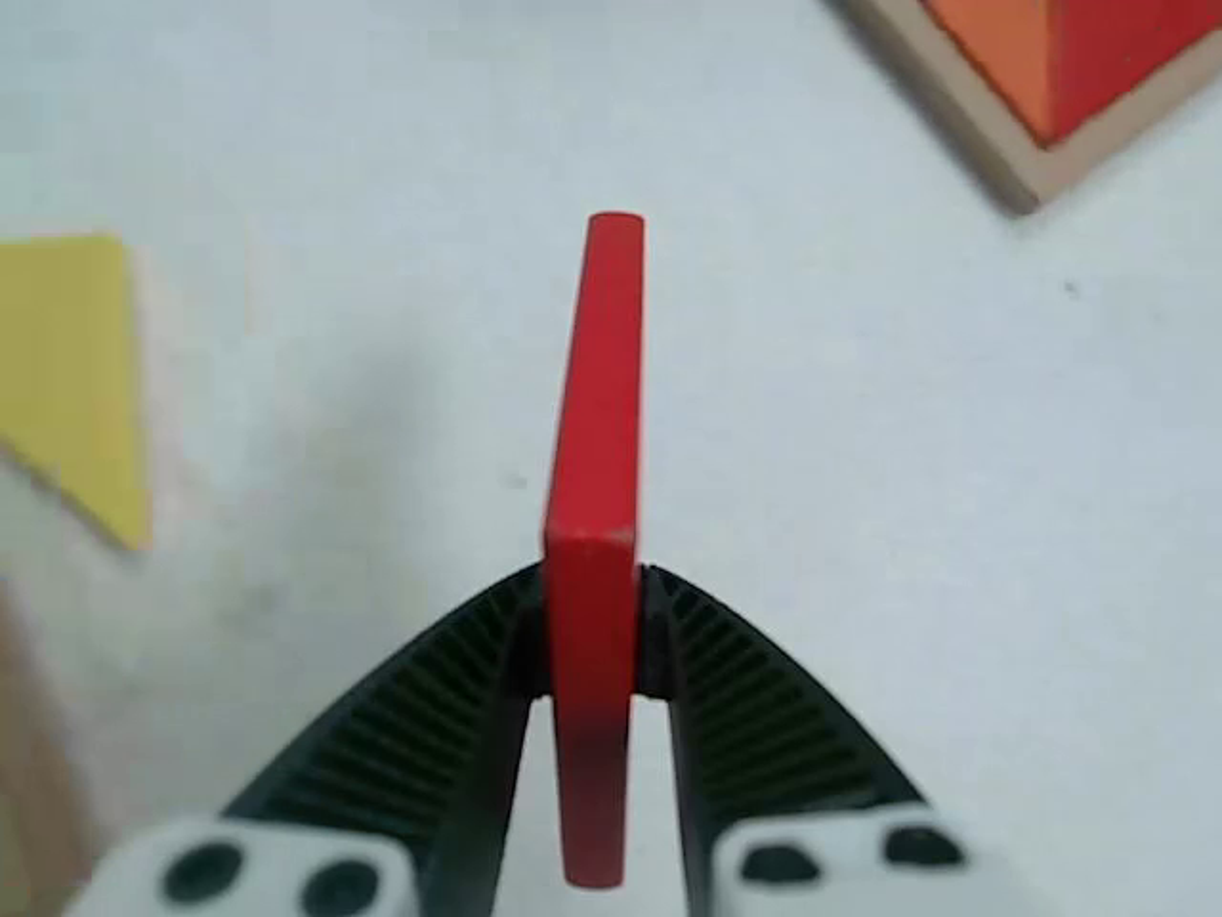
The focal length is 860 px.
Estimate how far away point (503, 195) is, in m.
0.20
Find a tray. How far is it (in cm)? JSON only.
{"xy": [991, 165], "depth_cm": 20.8}
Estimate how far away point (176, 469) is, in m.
0.19
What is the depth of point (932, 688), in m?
0.19
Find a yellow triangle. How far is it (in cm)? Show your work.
Location: (79, 375)
Edge pixels: (61, 237), (77, 510)
Size in the image = √((77 − 61)² + (510 − 237)²) = 273 px
Actual size ≈ 5.9 cm
Depth = focal length × actual size ÷ size in the image = 860 × 5.9 ÷ 273 = 18.6 cm
